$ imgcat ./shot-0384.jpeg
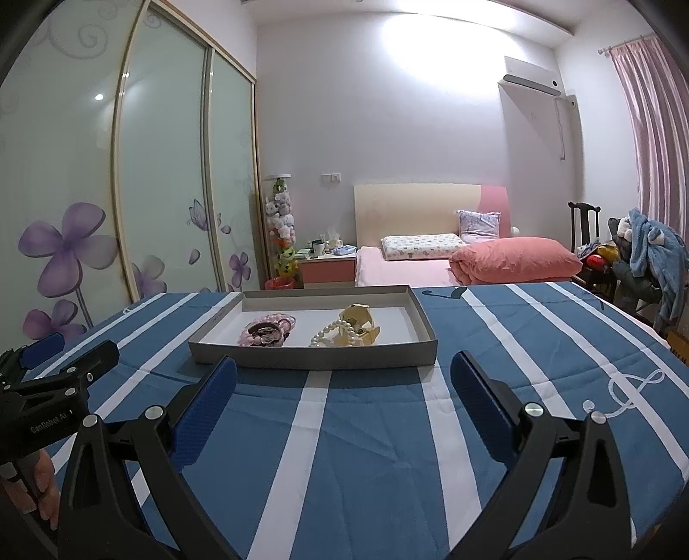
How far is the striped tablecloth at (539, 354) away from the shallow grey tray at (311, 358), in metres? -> 0.30
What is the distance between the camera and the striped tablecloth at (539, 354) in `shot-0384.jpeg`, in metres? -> 0.28
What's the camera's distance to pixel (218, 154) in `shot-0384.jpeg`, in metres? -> 1.57
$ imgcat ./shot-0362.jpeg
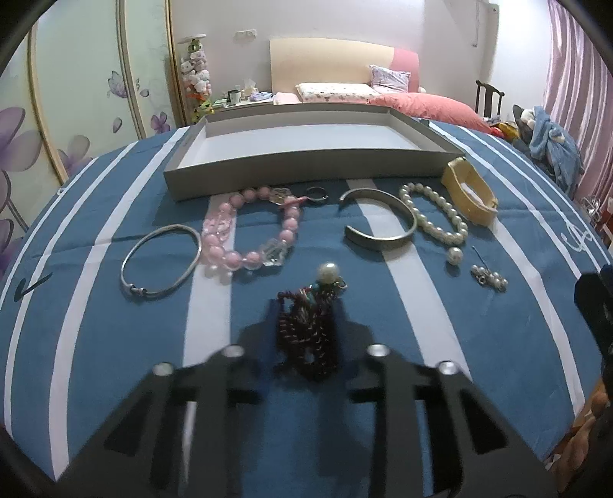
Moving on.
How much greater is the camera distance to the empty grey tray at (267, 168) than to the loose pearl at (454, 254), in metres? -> 0.05
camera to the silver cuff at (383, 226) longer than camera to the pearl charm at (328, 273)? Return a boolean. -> True
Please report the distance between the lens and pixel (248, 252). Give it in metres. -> 0.16
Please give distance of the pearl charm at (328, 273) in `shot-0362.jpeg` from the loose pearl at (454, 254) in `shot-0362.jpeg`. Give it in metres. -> 0.10
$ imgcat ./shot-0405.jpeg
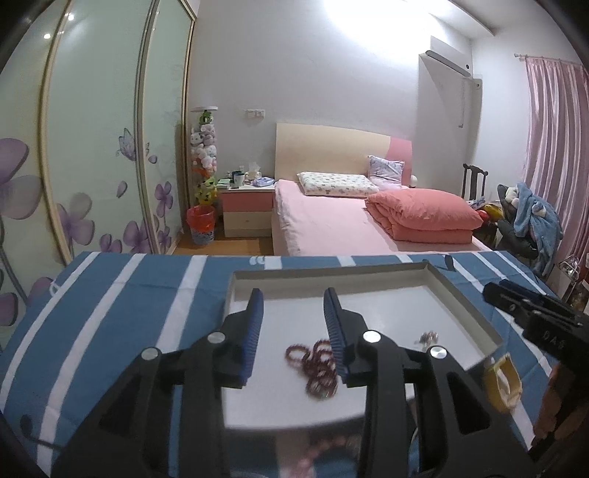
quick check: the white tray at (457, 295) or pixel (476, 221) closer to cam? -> white tray at (457, 295)
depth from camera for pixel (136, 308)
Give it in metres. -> 0.25
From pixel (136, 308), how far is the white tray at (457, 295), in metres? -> 0.47
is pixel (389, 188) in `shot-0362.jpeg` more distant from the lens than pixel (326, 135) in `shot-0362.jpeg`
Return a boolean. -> False
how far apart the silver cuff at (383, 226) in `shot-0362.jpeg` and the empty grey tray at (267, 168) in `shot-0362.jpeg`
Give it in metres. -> 0.11
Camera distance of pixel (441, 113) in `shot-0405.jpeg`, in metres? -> 2.00
